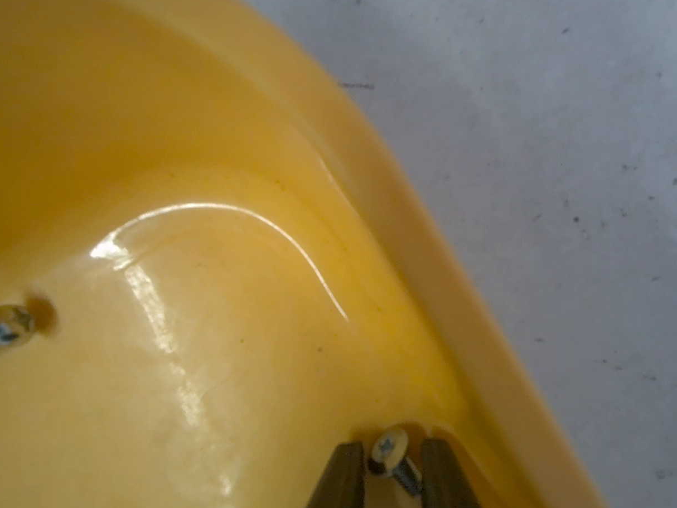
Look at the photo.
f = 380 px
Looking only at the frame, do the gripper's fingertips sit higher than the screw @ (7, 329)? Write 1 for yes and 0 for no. 0.
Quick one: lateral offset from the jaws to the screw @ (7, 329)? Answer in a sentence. For the fingers to line up with the screw @ (7, 329), the hand should shift 9.0cm left.
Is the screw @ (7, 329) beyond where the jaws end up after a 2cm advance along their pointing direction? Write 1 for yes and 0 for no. 0
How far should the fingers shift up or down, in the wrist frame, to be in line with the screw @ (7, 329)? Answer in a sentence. From the hand camera's perspective, the screw @ (7, 329) is offset from the gripper centerline by 3.3cm up.
